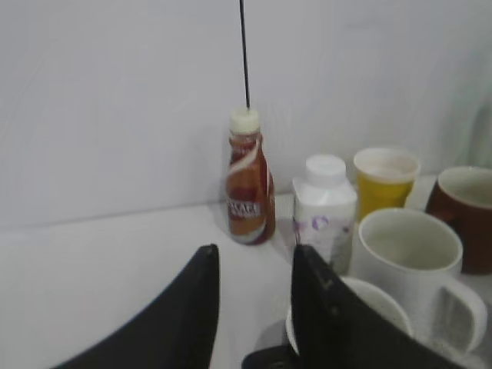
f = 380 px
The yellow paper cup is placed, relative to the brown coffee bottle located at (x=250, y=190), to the right in this shot.
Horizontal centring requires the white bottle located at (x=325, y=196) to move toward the left.
